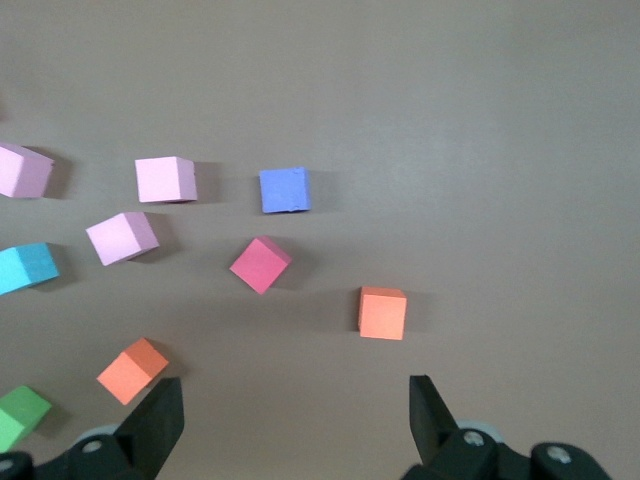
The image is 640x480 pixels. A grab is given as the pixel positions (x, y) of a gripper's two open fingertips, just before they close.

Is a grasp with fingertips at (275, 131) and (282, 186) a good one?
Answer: No

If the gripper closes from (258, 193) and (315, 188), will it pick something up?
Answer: Yes

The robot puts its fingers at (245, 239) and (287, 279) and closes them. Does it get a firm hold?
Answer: Yes

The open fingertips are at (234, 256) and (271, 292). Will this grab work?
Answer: Yes

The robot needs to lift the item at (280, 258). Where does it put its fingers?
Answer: [[242, 245], [283, 280]]

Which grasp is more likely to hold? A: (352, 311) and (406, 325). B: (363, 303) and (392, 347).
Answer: A

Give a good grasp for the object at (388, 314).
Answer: [[352, 308], [407, 313]]

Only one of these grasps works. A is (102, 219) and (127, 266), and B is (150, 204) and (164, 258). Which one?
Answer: A

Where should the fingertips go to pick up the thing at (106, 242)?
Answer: [[125, 209], [127, 265]]

